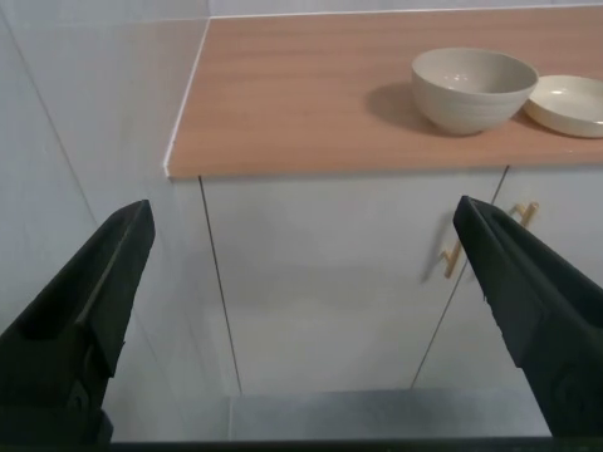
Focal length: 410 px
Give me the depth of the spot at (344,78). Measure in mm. 645
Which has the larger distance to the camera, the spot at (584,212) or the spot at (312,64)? spot at (312,64)
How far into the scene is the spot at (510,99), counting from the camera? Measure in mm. 471
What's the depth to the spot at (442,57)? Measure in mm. 590
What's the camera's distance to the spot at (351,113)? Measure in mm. 545
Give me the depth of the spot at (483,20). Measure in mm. 875
